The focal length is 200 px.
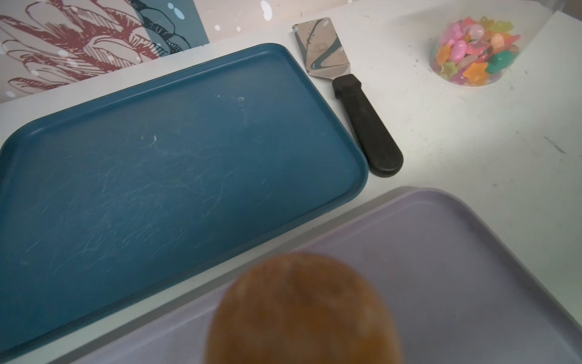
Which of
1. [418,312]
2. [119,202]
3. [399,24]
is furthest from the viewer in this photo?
[399,24]

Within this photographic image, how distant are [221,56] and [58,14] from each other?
217 mm

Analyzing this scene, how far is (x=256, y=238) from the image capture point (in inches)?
6.95

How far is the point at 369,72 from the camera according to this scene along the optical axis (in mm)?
280

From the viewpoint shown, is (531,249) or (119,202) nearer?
(531,249)

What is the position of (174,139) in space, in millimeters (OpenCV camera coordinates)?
(-139, -44, 241)

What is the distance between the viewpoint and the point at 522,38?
20.7cm

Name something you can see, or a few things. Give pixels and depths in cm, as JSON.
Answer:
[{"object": "spatula", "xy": [367, 125], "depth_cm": 21.0}]

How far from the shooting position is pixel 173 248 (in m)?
0.18

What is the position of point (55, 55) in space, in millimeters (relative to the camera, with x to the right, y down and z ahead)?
(-361, -175, 310)

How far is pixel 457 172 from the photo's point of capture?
195mm

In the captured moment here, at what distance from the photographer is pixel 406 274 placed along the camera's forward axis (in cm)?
15.5

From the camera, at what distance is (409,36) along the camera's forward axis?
0.31m

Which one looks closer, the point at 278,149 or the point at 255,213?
the point at 255,213

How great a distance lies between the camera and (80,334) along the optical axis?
0.504 ft

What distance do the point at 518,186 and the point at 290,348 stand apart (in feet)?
0.76

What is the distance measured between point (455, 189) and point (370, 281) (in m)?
0.12

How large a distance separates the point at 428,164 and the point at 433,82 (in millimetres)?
124
